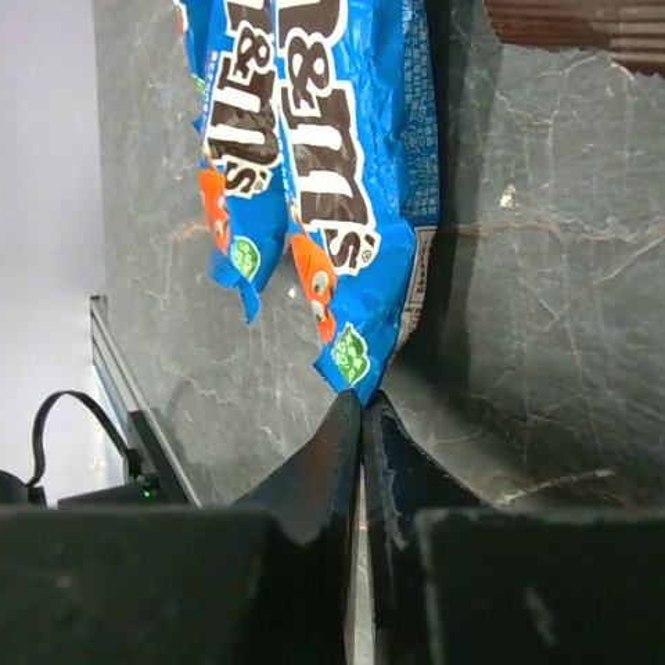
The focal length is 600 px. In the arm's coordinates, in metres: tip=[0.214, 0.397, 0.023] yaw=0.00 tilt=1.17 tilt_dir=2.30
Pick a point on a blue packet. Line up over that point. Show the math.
Blue packet: pixel (356, 107)
Spot straight below the gripper: (411, 394)
Gap right in the picture ≈ 0.012 m (as if seen from straight overhead; perspective puts the point's pixel left of the landing spot)
Gap up in the picture ≈ 0.067 m
Picture right, in the arm's axes = (cos(yaw), sin(yaw)) = (cos(0.00), sin(0.00)) = (1.000, 0.000)
Picture up, in the arm's axes = (-sin(yaw), cos(yaw)) = (0.000, 1.000)
Move = gap right × picture right + gap up × picture up = 0.012 × (1.000, 0.000) + 0.067 × (0.000, 1.000) = (0.012, 0.067) m
New position = tip + move = (0.214, 0.397) + (0.012, 0.067) = (0.226, 0.464) m
Length of the move = √(0.012² + 0.067²) = 0.068 m
Lined up before the move (within 0.02 m)? 0.068 ≥ 0.02, so no
